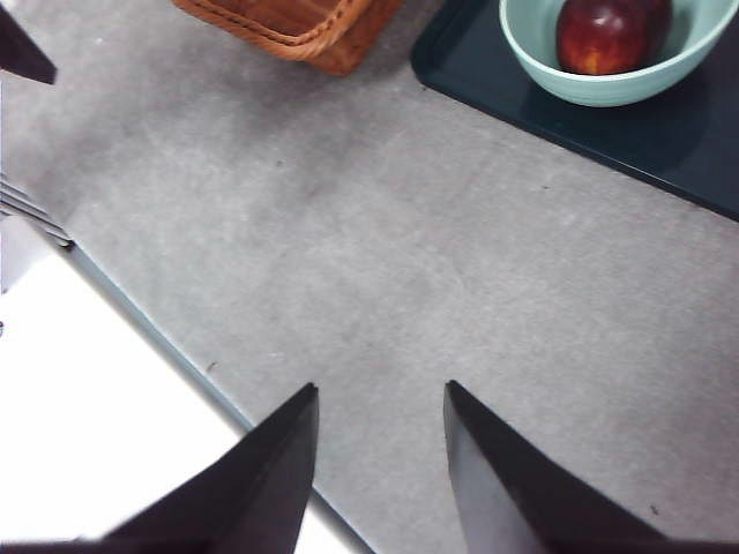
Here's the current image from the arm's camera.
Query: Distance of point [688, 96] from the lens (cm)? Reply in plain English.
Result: I'd say 30.0 cm.
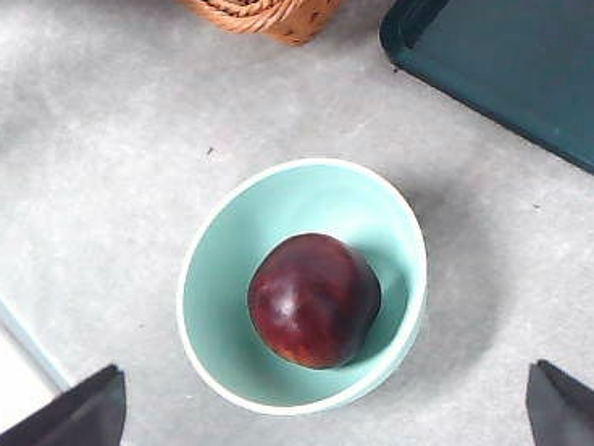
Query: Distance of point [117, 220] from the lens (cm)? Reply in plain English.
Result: I'd say 44.9 cm.
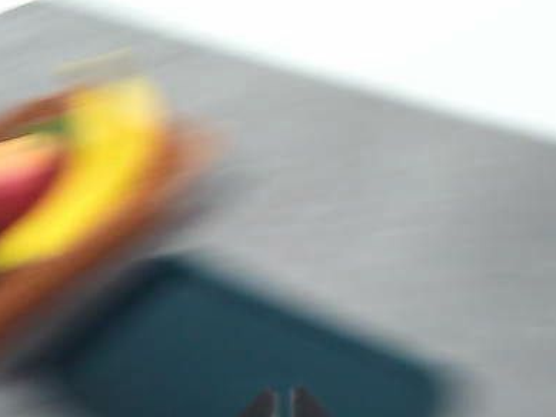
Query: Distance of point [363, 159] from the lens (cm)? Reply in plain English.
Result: I'd say 67.8 cm.
